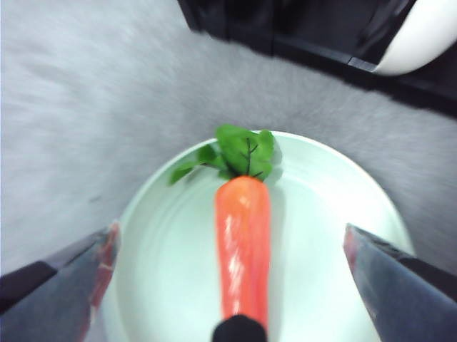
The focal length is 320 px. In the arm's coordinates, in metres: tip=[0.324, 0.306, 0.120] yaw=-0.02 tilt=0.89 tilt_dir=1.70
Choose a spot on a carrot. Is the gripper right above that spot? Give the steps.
Carrot: pixel (243, 249)
Going straight down, the gripper lands at: (254, 270)
Gap right in the image ≈ -0.006 m
Gap up in the image ≈ 0.011 m
Image right, in the arm's axes = (cos(yaw), sin(yaw)) = (cos(-0.02), sin(-0.02)) = (1.000, -0.020)
Image up, in the arm's axes = (-sin(yaw), cos(yaw)) = (0.020, 1.000)
Move = gap right × image right + gap up × image up = -0.006 × (1.000, -0.020) + 0.011 × (0.020, 1.000) = (-0.006, 0.011) m
Goal = tip + move = (0.324, 0.306) + (-0.006, 0.011) = (0.318, 0.317) m
Length of the move = √((-0.006)² + 0.011²) = 0.013 m
Lined up (within 0.02 m)? 0.013 < 0.02, so yes
